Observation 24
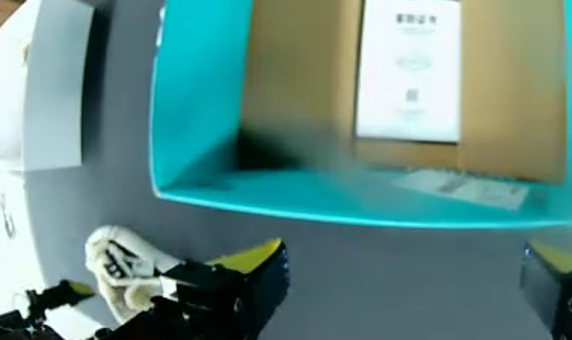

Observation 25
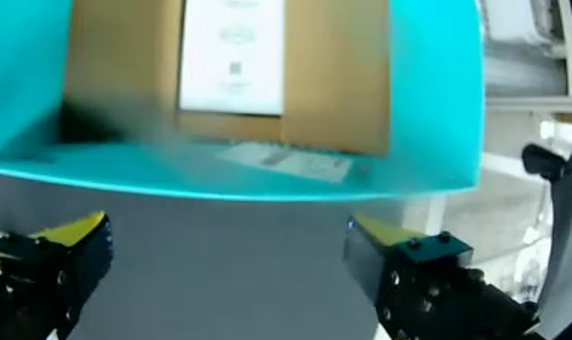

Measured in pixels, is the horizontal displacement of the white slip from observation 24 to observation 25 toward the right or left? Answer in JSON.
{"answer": "left"}

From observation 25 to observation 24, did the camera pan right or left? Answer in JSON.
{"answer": "left"}

